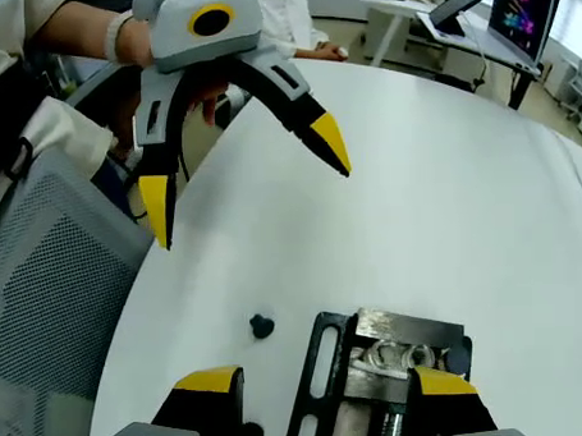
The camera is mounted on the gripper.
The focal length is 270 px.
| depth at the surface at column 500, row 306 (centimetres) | 19.4 |
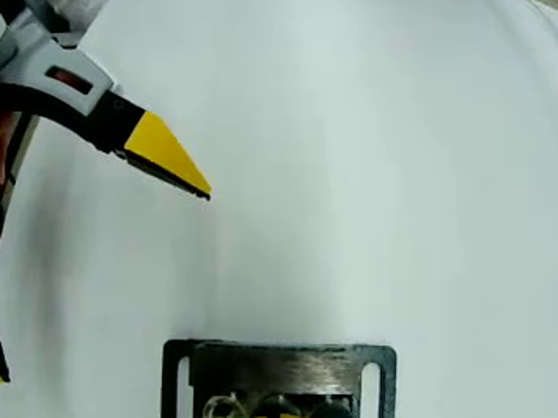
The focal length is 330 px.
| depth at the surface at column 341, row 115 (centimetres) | 24.3 |
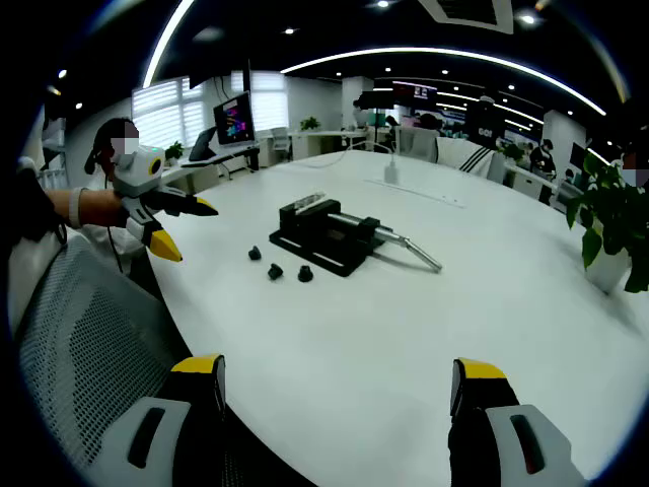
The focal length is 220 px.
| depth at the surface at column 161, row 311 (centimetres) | 21.0 |
